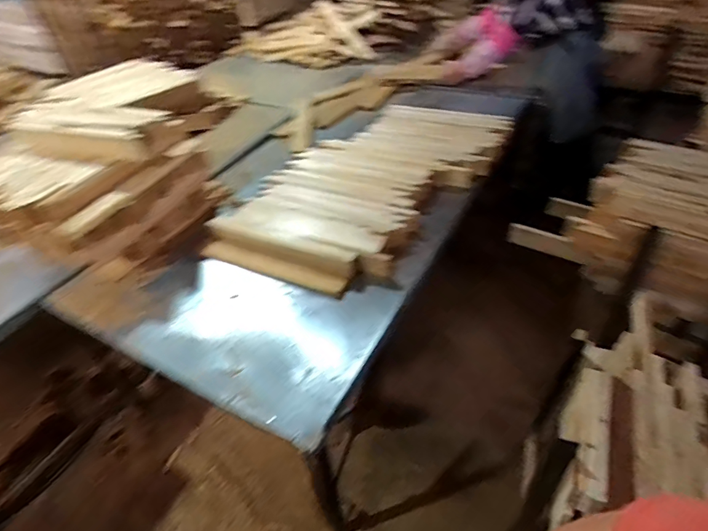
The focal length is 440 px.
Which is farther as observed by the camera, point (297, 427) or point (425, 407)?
point (425, 407)

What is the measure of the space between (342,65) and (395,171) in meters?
1.265

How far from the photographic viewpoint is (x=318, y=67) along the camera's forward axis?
7.963 feet

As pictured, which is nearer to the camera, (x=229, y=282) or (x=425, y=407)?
(x=229, y=282)

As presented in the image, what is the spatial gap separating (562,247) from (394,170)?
0.599m

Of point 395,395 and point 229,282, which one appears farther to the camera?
point 395,395

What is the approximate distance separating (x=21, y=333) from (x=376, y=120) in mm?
1635

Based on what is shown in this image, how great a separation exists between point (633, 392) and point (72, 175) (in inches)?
59.44

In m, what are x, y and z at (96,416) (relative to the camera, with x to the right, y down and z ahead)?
(-0.922, 0.539, 1.568)

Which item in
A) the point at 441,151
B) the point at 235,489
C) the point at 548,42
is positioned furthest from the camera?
the point at 548,42

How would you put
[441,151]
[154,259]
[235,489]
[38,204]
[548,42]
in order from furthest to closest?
[548,42] > [441,151] > [235,489] > [154,259] > [38,204]

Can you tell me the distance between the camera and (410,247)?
1290mm

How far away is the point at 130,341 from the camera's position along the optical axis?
1088 mm

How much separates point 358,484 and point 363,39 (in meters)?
2.265

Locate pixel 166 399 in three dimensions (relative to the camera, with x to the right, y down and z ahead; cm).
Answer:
(-70.9, 50.4, 165.2)

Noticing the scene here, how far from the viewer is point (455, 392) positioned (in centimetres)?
158.4

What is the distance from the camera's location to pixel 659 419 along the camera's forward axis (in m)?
0.951

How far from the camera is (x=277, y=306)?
1.217 meters

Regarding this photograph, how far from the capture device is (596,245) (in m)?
1.316

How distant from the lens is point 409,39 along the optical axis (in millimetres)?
2369

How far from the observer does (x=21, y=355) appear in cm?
166.3

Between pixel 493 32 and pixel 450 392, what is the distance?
5.846 ft

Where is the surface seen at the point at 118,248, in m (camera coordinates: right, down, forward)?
(-0.671, -0.049, 1.239)
